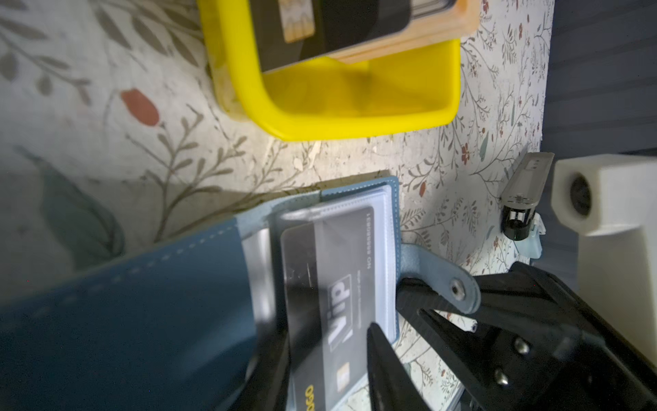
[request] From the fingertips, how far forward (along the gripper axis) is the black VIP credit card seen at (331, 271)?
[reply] roughly 1.5cm
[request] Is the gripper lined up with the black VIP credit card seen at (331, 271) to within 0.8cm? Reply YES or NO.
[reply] NO
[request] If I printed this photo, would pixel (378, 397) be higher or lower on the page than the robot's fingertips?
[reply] lower
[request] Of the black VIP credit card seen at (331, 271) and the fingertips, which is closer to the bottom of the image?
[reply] the fingertips
